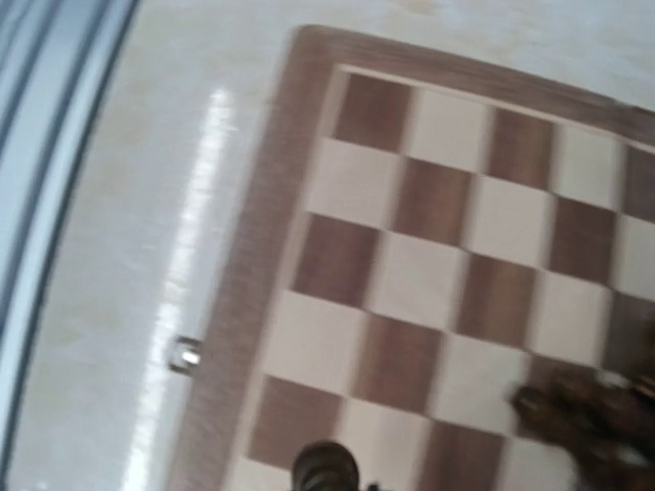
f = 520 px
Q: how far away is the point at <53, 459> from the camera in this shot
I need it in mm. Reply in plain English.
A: Roughly 198 millimetres from the viewpoint.
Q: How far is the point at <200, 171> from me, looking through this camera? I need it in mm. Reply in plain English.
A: Looks like 225 millimetres.
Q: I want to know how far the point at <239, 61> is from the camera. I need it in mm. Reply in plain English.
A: Estimated at 236 millimetres.
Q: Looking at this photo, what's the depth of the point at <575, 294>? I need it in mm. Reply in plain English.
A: It's about 183 millimetres away.
